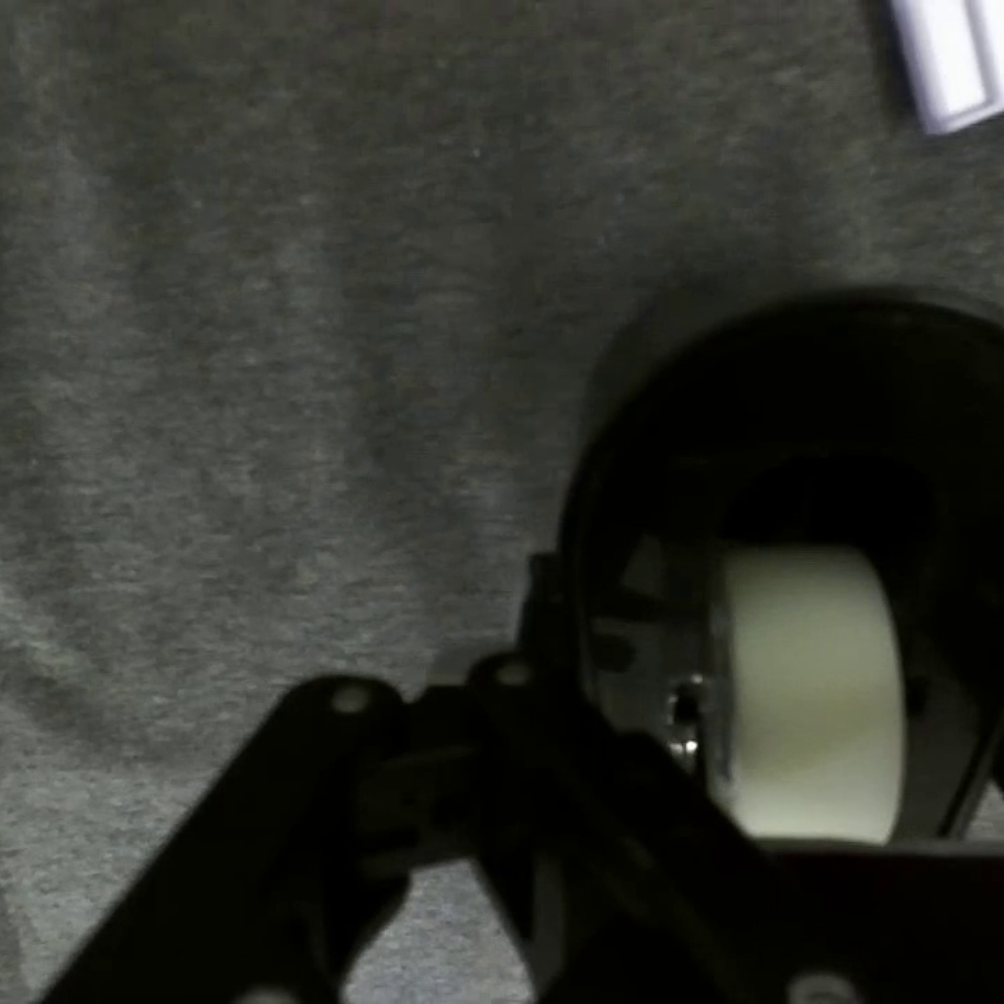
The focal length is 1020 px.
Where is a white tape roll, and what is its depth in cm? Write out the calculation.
Location: (819, 723)
Endpoints: (734, 694), (904, 695)
Size in pixels = √((904 − 734)² + (695 − 694)²) = 170 px
True size ≈ 2.2 cm
Depth = focal length × true size / size in pixels = 1020 × 2.2 / 170 = 13.2 cm
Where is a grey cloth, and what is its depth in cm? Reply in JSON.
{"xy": [173, 274], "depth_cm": 18.4}
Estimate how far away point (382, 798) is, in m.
0.110
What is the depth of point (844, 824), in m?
0.137
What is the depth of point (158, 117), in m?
0.175
